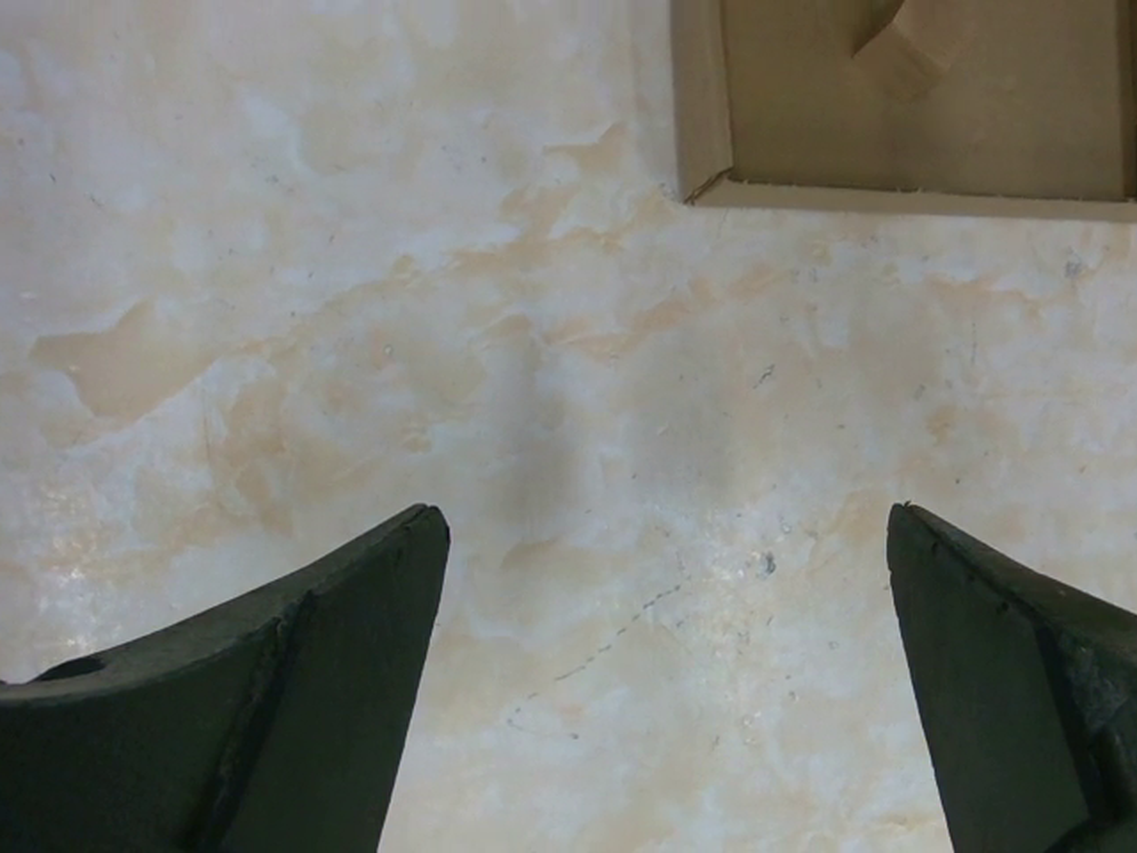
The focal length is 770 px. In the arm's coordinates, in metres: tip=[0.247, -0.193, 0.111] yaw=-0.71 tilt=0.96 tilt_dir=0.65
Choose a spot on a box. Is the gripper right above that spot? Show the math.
Box: at (1063, 123)
Going straight down, the gripper lands at: (576, 506)
Error right in the image ≈ 0.190 m
Error up in the image ≈ 0.147 m
Image right, in the arm's axes = (cos(yaw), sin(yaw)) = (cos(-0.71), sin(-0.71)) = (0.758, -0.652)
Image up, in the arm's axes = (-sin(yaw), cos(yaw)) = (0.652, 0.758)
Move = error right × image right + error up × image up = 0.190 × (0.758, -0.652) + 0.147 × (0.652, 0.758) = (0.240, -0.012) m
Target = tip + move = (0.247, -0.193) + (0.240, -0.012) = (0.487, -0.205) m
Distance to move = √(0.240² + (-0.012)²) = 0.240 m
Lined up (within 0.02 m)? 0.240 ≥ 0.02, so no
